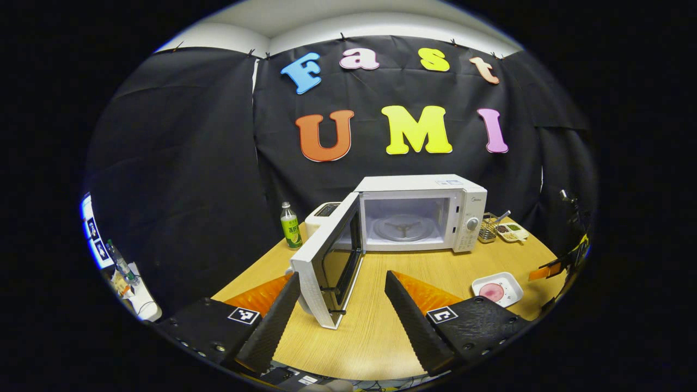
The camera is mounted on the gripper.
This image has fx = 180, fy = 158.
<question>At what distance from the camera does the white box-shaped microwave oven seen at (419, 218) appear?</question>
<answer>63.7 cm from the camera.</answer>
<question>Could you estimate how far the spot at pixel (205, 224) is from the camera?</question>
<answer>About 62.2 cm from the camera.</answer>
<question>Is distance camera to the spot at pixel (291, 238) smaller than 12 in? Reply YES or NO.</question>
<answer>NO.</answer>
